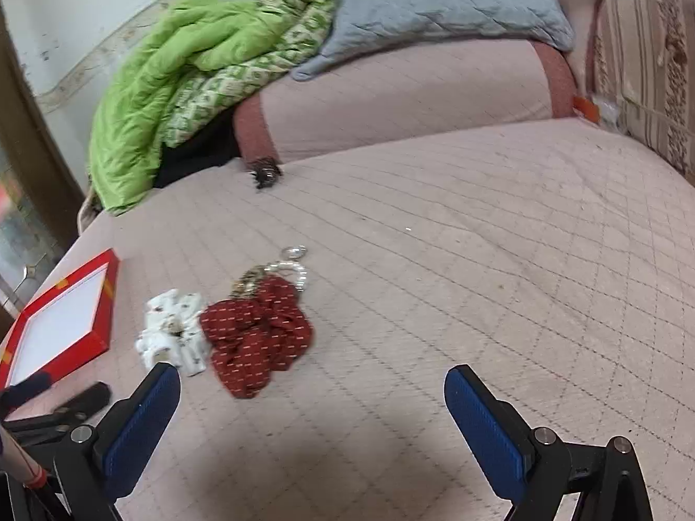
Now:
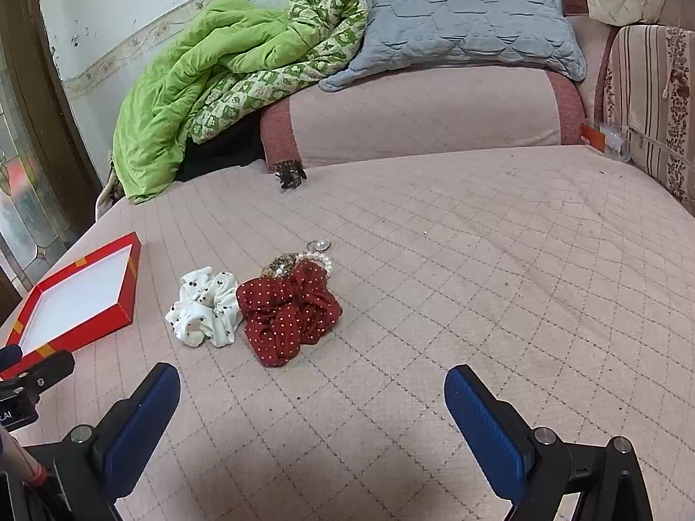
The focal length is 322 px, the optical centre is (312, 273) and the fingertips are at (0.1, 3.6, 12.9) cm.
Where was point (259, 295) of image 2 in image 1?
[223, 321]
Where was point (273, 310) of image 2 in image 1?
[239, 336]
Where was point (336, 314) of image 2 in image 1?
[307, 337]
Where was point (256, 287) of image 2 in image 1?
[219, 313]
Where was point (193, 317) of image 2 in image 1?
[159, 348]
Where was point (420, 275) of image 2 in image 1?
[404, 281]
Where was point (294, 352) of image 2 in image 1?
[263, 382]
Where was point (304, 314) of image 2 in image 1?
[273, 340]
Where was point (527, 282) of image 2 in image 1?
[524, 283]
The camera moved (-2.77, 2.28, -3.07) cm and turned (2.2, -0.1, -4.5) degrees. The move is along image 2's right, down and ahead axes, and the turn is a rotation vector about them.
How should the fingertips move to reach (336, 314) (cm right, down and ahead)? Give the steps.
In image 1: (307, 337)
Lens distortion: small
Without the rotation = (307, 337) rotated by (-2.2, 0.1, 4.5) degrees = (302, 349)
Shift in y = 349 - 314 = 35 px
Pixels from centre = 349 - 273 = 76 px
Depth = (focal length × move down - pixels from centre × move ahead) / shift = (322 × 2.28 - 76 × (-3.07)) / 35 = (734.16 - (-233.32)) / 35 = 967.48 / 35 = 27.6 cm
Right of the camera = (x - centre x) × depth / focal length = (336 - 312) × 27.6 / 322 = 2.1 cm
Down from the camera = (y - centre y) × depth / focal length = (314 - 273) × 27.6 / 322 = 3.5 cm
Offset = (right, down, depth) - fingertips = (2.1, 3.5, 27.6) - (0.1, 3.6, 12.9) = (2.0, -0.1, 14.7) cm
Between the fingers? no
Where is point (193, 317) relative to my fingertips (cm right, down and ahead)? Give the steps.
In image 1: (159, 348)
Lens distortion: too large to triangulate
Depth ≈ 27.4 cm
Right of the camera ≈ -10.7 cm
Down from the camera ≈ 4.0 cm
Offset = (right, down, depth) - fingertips = (-10.7, 4.0, 27.4) - (0.1, 3.6, 12.9) = (-10.8, 0.4, 14.5) cm
Between the fingers? no
